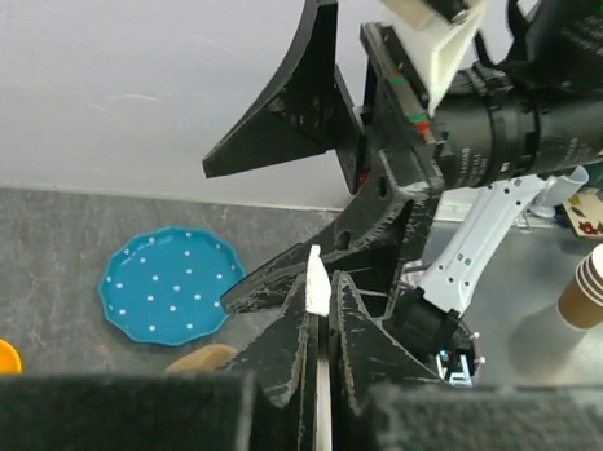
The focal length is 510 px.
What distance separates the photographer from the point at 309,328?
3.98 inches

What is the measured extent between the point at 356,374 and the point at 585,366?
79.9 cm

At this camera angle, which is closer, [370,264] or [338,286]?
[338,286]

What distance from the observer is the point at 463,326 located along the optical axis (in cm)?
74.5

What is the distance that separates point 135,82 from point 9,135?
233 mm

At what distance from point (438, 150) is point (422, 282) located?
0.426 metres

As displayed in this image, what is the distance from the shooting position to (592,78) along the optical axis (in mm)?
201

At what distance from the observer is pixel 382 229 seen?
0.613ft

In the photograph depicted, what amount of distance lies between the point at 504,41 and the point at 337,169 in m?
0.326

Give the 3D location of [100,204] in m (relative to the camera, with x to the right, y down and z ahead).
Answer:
(-0.321, -0.033, 0.827)

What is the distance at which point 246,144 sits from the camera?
290 millimetres

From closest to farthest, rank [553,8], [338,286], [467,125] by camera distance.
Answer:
[338,286] < [553,8] < [467,125]

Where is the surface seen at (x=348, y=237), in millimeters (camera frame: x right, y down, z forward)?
(19, 5, 207)

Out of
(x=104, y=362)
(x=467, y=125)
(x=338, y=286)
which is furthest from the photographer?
(x=104, y=362)

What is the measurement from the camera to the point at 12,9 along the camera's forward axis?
2.115ft

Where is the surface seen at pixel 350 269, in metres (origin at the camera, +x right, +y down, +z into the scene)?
(0.022, 0.020, 0.233)

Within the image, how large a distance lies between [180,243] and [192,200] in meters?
0.102

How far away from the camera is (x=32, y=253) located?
754mm

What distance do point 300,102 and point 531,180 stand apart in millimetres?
336

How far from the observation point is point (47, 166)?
84.7 cm

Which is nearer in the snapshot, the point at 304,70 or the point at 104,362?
the point at 304,70

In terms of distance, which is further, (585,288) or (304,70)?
(585,288)

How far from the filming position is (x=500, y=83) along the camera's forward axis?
230 mm
